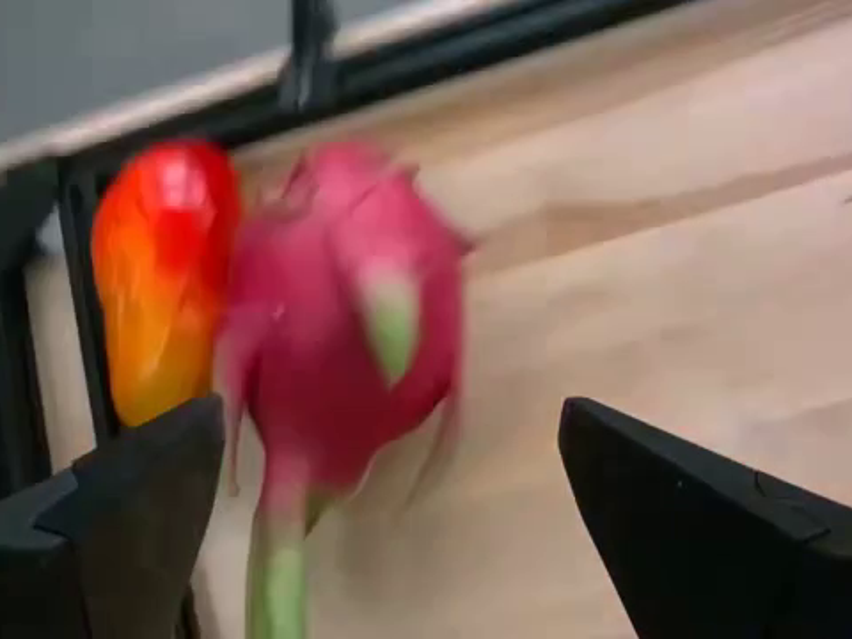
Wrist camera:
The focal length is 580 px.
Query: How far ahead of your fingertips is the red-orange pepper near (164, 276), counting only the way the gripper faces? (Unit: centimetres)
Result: 13.8 centimeters
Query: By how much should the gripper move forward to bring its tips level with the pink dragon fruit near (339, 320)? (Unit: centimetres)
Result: 7.5 centimeters
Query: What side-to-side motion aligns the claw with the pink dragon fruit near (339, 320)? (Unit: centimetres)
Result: 1.4 centimeters left
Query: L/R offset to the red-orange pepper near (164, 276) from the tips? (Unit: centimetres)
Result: 9.0 centimeters left
